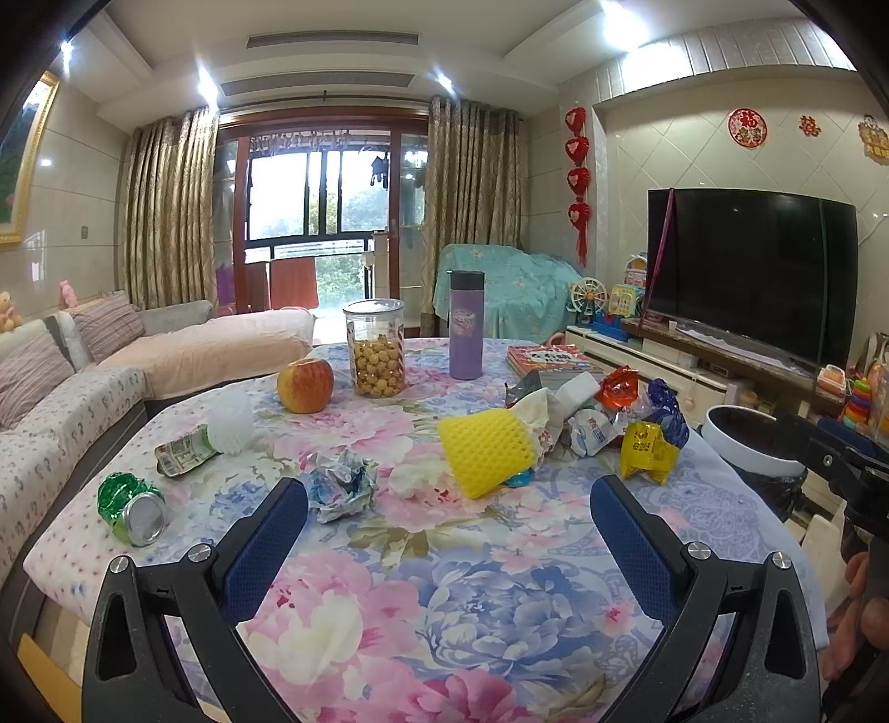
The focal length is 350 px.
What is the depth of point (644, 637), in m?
0.163
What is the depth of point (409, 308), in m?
2.690
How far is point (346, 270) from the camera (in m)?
3.359
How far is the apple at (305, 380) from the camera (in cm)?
51.2
